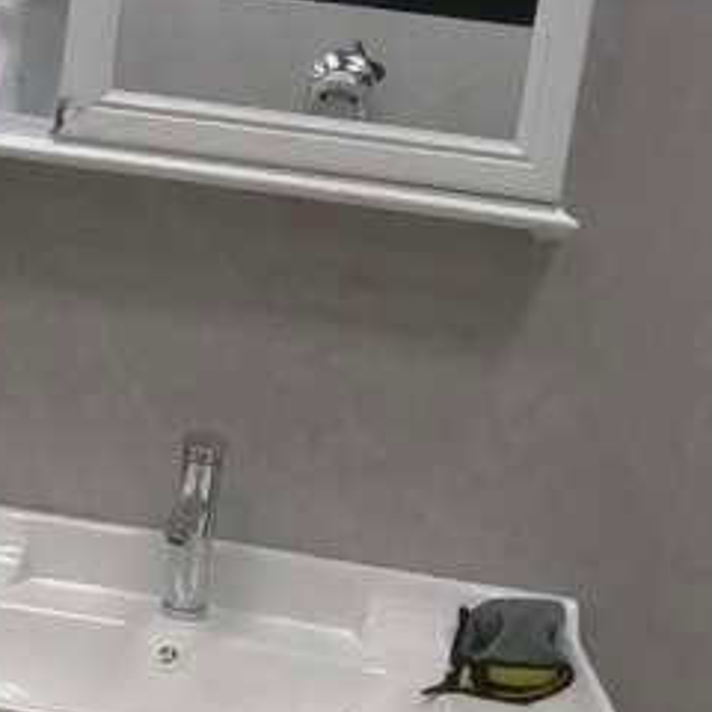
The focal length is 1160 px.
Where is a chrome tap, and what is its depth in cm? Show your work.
Location: (203, 458)
Edge pixels: (180, 619), (202, 430)
Apparent size = √((202 - 180)² + (619 - 430)²) = 190 px
Real size ≈ 19.4 cm
Distance = focal length · real size / apparent size = 1160 · 19.4 / 190 = 118.4 cm
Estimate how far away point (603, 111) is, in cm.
112.5
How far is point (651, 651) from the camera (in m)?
1.196
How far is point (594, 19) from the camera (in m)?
1.109
